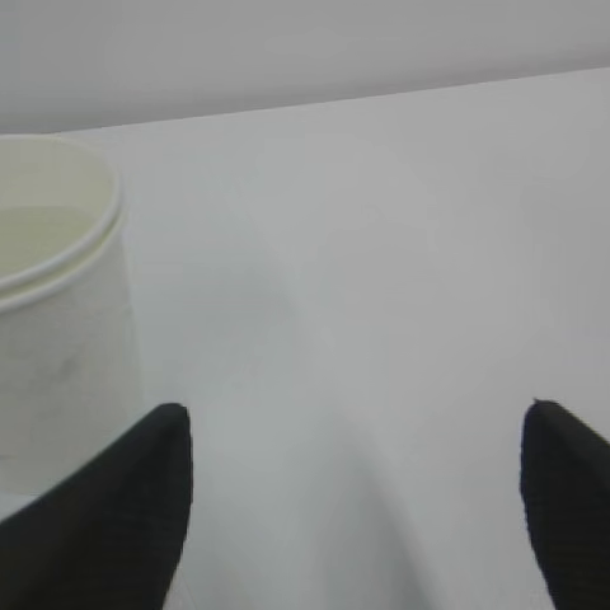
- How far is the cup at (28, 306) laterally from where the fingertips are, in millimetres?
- Best guess: 74 millimetres to the left.
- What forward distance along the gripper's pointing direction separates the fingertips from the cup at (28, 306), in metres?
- Close to 0.029 metres.
